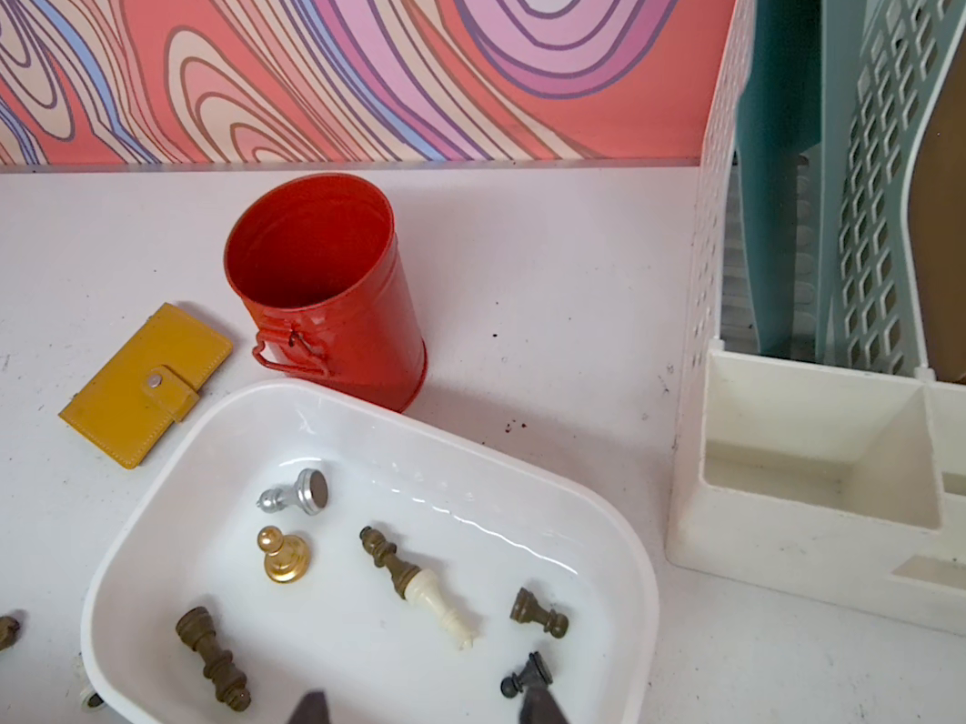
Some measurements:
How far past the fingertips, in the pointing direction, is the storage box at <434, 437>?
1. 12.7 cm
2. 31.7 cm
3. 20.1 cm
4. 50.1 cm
3
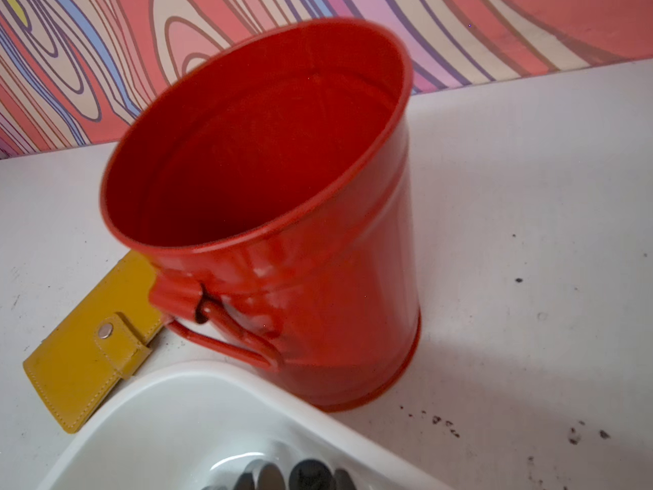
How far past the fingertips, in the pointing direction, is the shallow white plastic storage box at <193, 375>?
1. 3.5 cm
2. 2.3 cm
1
